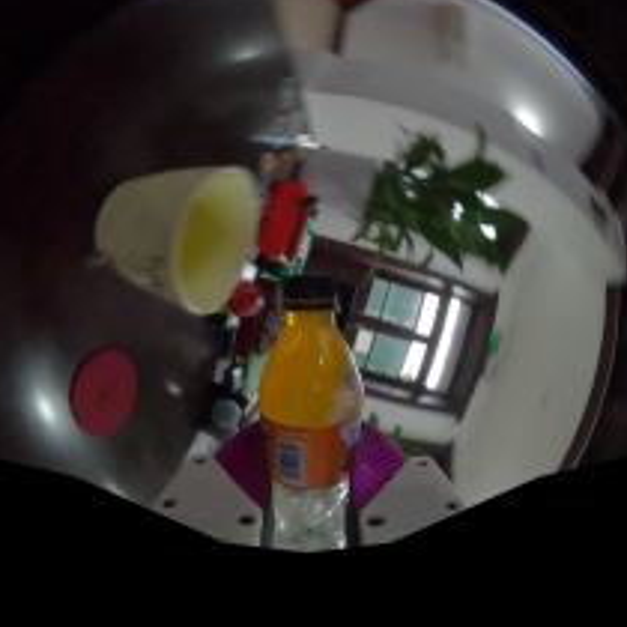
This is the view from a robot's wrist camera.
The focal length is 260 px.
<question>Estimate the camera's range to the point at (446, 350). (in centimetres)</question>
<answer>around 345.1 centimetres</answer>
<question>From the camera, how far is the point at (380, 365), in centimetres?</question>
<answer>around 357.9 centimetres</answer>
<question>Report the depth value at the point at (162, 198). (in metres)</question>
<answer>around 0.109 metres</answer>
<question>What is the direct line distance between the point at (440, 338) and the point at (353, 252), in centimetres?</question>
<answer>around 176.3 centimetres</answer>
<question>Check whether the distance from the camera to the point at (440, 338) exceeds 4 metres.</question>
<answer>no</answer>
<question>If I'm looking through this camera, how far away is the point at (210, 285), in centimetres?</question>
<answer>around 17.4 centimetres</answer>
